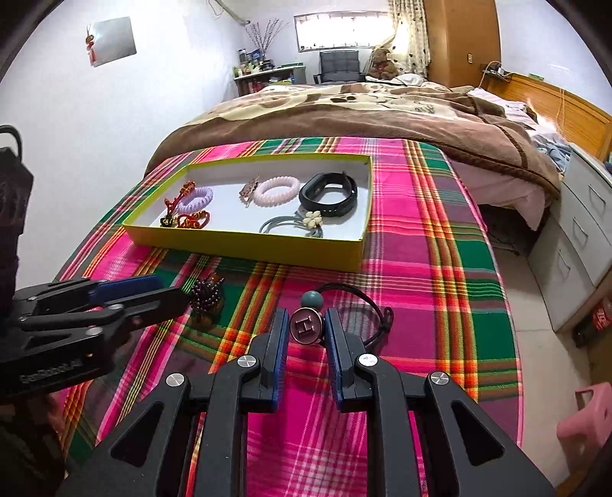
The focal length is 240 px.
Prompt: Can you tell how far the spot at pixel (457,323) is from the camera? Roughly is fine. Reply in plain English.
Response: The spot at pixel (457,323) is at a depth of 13 cm.

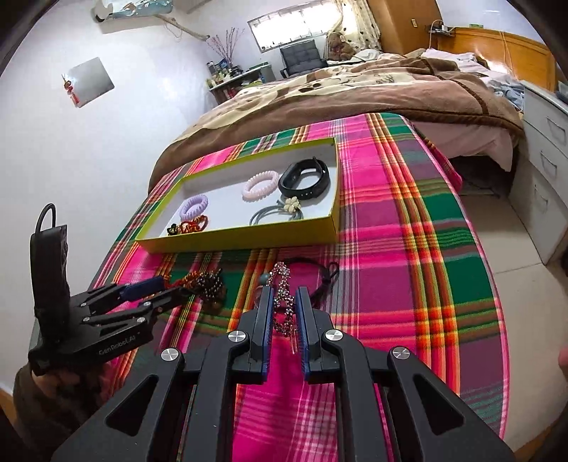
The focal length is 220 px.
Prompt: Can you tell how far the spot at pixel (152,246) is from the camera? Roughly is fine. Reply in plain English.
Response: The spot at pixel (152,246) is at a depth of 26 cm.

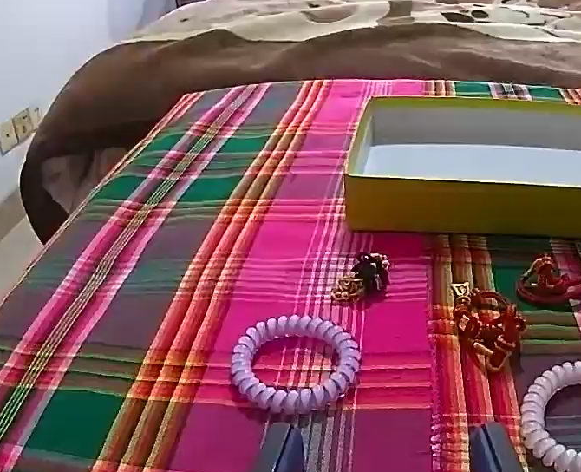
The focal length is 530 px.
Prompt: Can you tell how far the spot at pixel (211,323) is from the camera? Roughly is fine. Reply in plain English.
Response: The spot at pixel (211,323) is at a depth of 25 cm.

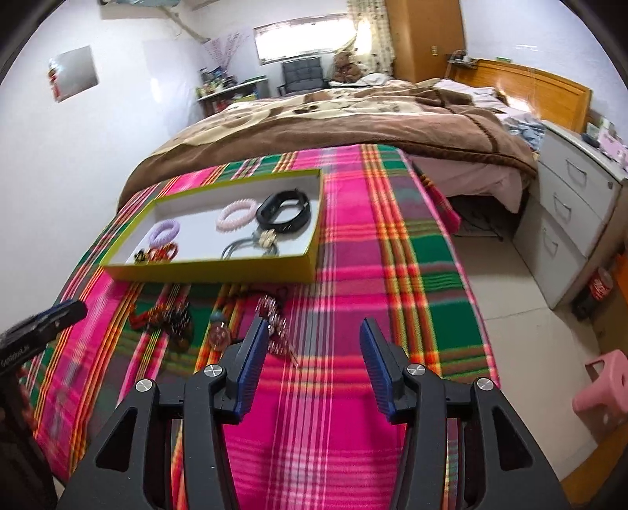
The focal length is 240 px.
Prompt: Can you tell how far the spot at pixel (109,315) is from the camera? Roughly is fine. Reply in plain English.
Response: The spot at pixel (109,315) is at a depth of 20 cm.

